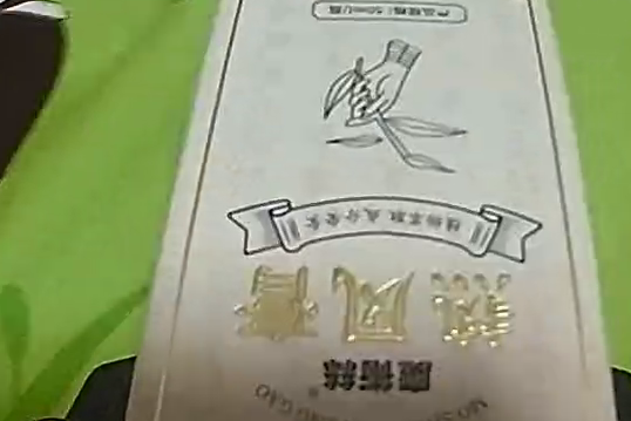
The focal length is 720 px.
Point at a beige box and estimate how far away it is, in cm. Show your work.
Pixel: (373, 274)
Opposite edges: (151, 285), (600, 308)
Apparent size = √((600 − 151)² + (308 − 285)²) = 450 px
Physical size ≈ 5.1 cm
Distance = focal length × physical size / apparent size = 720 × 5.1 / 450 = 8.2 cm
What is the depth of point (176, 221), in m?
0.084
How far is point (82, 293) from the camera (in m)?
0.126
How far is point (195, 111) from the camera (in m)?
0.094
